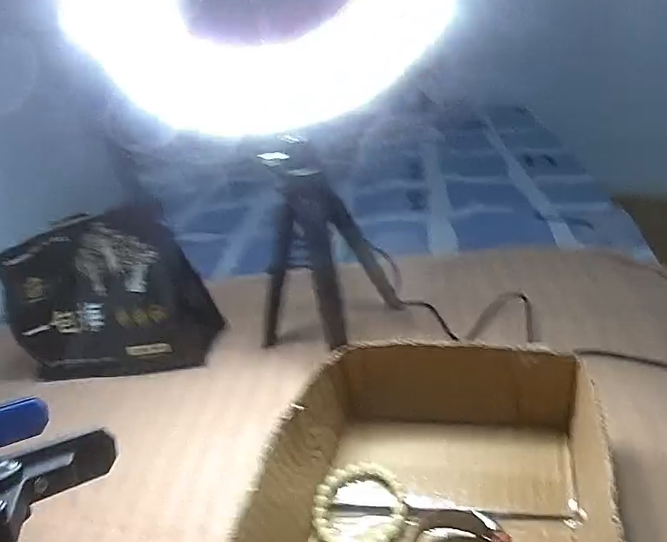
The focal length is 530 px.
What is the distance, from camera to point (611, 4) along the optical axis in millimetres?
1305

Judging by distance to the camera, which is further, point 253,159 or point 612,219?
point 253,159

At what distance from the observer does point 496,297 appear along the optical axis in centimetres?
49.1

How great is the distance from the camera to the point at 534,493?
0.273 meters

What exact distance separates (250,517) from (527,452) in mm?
181

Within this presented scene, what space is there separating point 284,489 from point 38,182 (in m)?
0.935

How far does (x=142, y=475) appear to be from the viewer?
363 millimetres

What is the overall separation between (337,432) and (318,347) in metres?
0.133

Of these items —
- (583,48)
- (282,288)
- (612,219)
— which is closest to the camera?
(282,288)

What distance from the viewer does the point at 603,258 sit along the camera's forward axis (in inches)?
21.12

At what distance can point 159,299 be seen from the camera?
0.469 metres

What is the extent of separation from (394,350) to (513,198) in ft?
1.664

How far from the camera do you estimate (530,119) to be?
4.151ft

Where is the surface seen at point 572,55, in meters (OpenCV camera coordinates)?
(0.698, -0.717, 1.417)

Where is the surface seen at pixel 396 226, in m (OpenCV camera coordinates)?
(0.084, -0.062, 0.716)

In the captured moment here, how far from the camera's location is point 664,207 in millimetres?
1494

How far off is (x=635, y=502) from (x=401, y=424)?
169mm

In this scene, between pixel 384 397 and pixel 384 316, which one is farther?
pixel 384 316

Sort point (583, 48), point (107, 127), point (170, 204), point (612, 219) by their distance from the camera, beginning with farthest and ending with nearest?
point (583, 48) → point (107, 127) → point (170, 204) → point (612, 219)

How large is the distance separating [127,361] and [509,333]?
0.366 m

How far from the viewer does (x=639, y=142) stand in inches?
58.68

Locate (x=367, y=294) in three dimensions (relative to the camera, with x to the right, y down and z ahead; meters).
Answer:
(0.034, 0.024, 0.538)

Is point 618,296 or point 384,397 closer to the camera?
point 384,397
